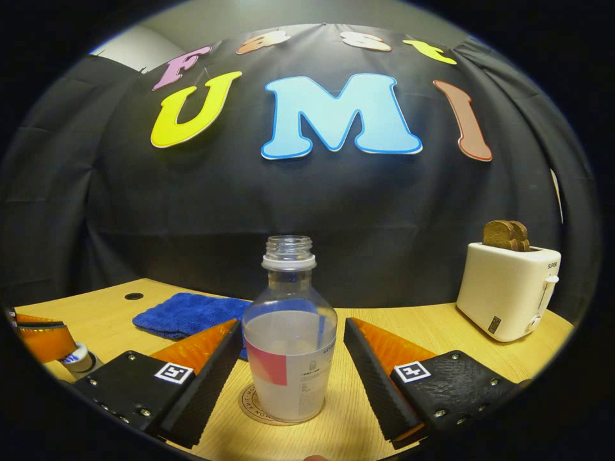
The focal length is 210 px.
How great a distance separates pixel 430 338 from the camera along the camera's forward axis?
0.799 ft

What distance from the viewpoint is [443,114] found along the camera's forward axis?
1.116ft

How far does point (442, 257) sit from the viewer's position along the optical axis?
0.368 meters

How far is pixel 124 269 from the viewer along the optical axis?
0.522 meters

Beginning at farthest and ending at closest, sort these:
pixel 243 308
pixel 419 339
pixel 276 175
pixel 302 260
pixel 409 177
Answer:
pixel 276 175 → pixel 409 177 → pixel 243 308 → pixel 419 339 → pixel 302 260

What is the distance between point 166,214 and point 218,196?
0.623 ft

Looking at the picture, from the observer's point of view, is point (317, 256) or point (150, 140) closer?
point (317, 256)

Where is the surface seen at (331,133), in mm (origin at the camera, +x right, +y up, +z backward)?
(55, 239, -400)

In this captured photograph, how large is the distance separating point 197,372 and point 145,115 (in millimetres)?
937

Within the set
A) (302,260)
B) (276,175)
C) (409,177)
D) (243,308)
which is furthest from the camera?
(276,175)

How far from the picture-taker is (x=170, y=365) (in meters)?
0.059

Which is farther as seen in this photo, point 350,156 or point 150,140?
point 150,140

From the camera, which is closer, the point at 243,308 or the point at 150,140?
the point at 243,308

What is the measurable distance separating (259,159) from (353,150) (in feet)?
0.687

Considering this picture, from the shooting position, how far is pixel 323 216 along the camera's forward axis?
41.2 centimetres

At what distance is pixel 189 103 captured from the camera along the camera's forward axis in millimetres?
458

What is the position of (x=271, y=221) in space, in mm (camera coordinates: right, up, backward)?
(-75, 21, -431)

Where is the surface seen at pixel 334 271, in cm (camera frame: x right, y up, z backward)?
(5.7, -9.6, -41.4)

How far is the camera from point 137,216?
50.0 cm

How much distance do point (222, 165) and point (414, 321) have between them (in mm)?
568

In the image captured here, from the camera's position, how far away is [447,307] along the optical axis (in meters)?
0.342

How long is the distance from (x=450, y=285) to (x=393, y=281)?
146 millimetres

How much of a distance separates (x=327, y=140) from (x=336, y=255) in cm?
27.8
